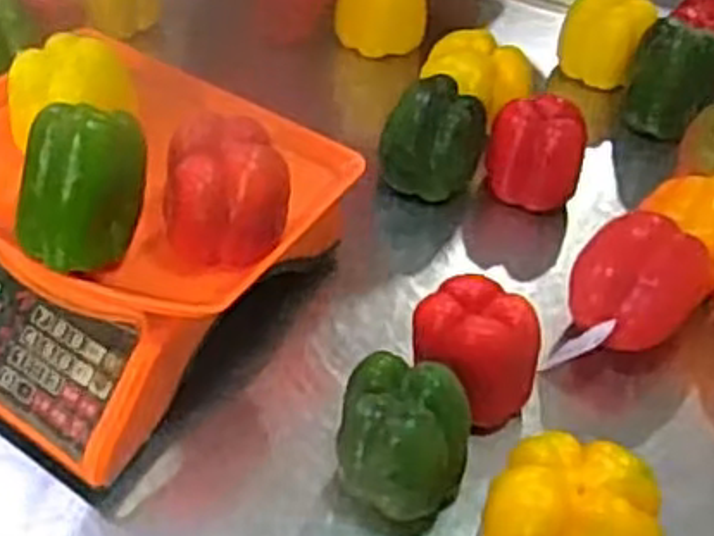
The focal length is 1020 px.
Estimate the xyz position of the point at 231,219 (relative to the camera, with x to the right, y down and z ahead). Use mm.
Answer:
(-78, -30, 635)

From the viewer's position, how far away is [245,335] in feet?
2.654

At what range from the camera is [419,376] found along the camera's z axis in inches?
26.23

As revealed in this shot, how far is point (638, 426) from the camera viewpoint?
31.03 inches

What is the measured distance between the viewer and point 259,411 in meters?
0.754

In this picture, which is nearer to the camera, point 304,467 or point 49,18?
point 304,467

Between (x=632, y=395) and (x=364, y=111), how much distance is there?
1.398ft

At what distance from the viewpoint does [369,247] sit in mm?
893

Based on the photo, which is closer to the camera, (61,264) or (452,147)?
(61,264)

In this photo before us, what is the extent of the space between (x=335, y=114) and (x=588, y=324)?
40.6 centimetres

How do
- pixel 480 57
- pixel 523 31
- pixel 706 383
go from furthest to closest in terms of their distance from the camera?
1. pixel 523 31
2. pixel 480 57
3. pixel 706 383

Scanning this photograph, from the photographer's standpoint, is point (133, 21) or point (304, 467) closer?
point (304, 467)

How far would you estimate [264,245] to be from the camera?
0.659 metres

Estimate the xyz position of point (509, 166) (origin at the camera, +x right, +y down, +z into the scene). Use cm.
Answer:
(13.0, -8.9, 90.5)

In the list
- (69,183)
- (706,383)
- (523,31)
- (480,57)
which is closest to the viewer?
(69,183)

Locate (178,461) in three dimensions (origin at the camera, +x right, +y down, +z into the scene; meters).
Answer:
(-0.125, 0.135, 0.718)

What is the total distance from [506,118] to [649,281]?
0.202 m

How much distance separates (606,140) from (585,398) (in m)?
0.346

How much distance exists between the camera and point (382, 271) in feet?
2.837

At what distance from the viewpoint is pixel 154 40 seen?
1136 millimetres

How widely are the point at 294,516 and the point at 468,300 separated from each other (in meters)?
0.189

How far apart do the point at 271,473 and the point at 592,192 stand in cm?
47.7

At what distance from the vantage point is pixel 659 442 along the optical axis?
778 millimetres
